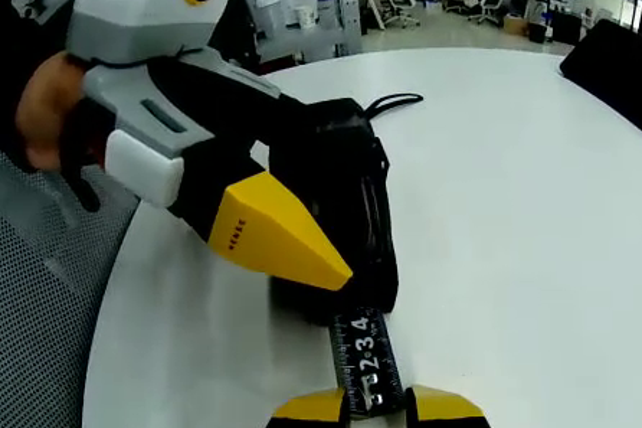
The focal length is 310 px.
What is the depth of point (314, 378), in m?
0.132
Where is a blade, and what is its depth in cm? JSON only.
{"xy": [366, 355], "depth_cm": 12.1}
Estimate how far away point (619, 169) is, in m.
0.207
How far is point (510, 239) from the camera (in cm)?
17.0
